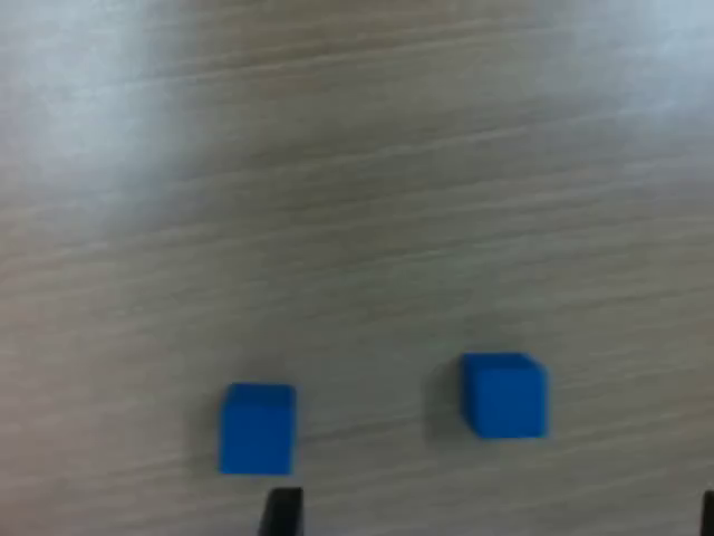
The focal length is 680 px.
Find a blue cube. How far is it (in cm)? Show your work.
Position in the image: (504, 384)
Opposite edges: (504, 353), (504, 438)
Size in the image = 438 - 353 = 85 px
True size ≈ 3.3 cm
Distance = focal length · true size / size in the image = 680 · 3.3 / 85 = 26.4 cm
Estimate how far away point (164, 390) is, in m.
0.264
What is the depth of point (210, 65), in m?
0.254
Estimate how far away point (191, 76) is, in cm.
25.4
